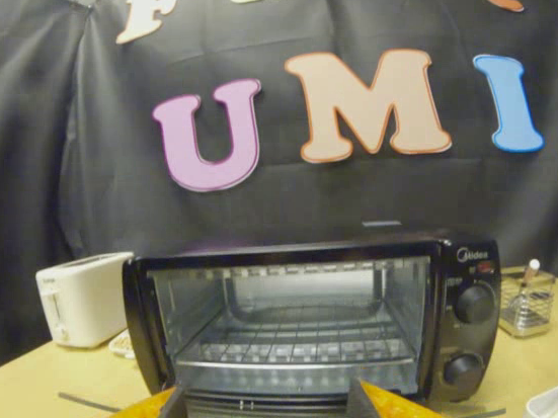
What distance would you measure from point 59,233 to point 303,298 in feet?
2.621

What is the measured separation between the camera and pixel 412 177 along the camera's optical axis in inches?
28.72

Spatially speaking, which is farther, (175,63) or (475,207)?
(175,63)

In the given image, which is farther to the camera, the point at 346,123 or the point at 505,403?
the point at 346,123

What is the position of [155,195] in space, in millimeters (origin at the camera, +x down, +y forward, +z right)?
(-49, 857, -331)

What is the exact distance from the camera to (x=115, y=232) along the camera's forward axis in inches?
34.32

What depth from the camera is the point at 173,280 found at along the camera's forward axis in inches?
12.38

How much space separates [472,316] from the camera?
0.222 metres

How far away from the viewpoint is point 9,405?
0.244 metres

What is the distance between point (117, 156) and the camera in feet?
2.858

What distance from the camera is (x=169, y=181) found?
2.793ft

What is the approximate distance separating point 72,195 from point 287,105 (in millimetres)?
693

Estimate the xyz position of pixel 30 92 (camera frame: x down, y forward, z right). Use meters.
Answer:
(-0.472, 0.772, -0.767)

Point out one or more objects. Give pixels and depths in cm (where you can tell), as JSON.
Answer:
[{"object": "toaster oven", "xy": [314, 325], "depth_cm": 42.6}, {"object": "small clear holder", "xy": [525, 310]}, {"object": "white pop-up toaster", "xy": [81, 298], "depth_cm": 47.2}]

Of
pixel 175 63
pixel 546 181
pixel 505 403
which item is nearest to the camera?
pixel 505 403

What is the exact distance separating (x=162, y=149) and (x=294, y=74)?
410 millimetres

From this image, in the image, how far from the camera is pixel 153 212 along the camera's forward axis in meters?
0.857

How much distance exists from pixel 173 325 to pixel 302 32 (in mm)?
844
